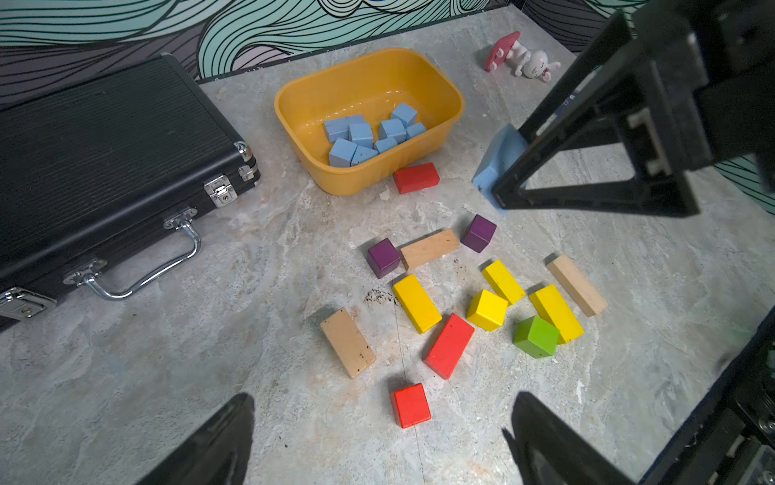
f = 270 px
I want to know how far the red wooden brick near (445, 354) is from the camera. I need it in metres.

Approximately 0.286 metres.

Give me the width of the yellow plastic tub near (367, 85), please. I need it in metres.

I'd put it at 0.172 metres.

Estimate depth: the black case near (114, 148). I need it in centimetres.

The depth is 29.1 centimetres.

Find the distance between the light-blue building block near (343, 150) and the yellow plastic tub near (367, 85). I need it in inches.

It comes to 5.6 inches.

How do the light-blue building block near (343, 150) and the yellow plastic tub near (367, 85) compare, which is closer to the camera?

Going with the light-blue building block.

